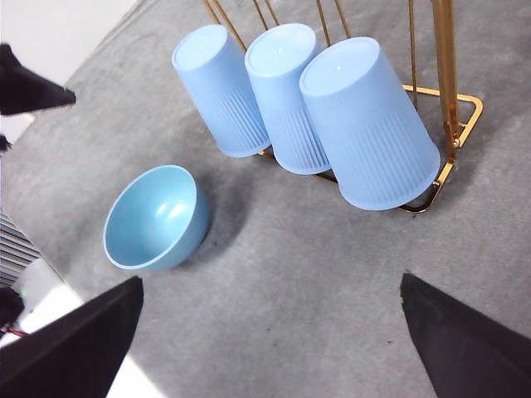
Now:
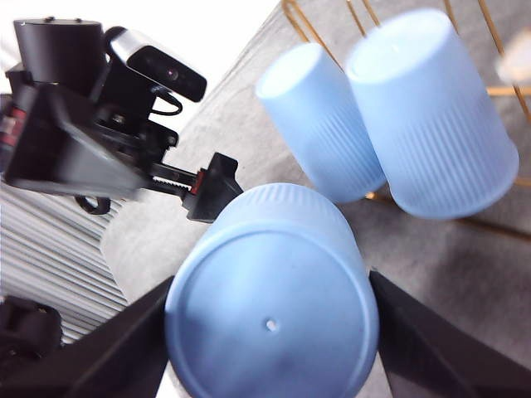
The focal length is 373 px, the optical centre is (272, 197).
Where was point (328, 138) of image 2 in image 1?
[230, 107]
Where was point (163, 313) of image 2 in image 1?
on the gripper
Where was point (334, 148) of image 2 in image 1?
[234, 115]
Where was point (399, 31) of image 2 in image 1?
[284, 37]
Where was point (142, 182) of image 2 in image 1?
moved
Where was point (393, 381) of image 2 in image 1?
on the gripper
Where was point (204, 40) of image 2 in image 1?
out of view
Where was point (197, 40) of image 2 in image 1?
out of view
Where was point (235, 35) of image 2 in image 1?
out of view
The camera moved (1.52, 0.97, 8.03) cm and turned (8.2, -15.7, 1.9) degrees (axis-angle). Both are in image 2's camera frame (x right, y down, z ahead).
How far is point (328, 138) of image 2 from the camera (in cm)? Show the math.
Match in image 1: (230, 107)
Lens distortion: small
Corrected for the turn = (230, 107) rotated by (-8.2, 15.7, -1.9) degrees = (331, 162)
Parallax in y = 162 − 138 = 24 px
Pixels from centre = 162 − 197 = -35 px
Depth = (focal length × move down − pixels from centre × move ahead) ÷ parallax = (373 × 0.97 − (-35) × 8.03) ÷ 24 = (361.81 − (-281.05)) ÷ 24 = 642.86 ÷ 24 = 26.8 cm
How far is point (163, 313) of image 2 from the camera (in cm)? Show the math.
Match in image 1: it moves with the camera, so can't triangulate
Depth by eye ≈ 10.3 cm
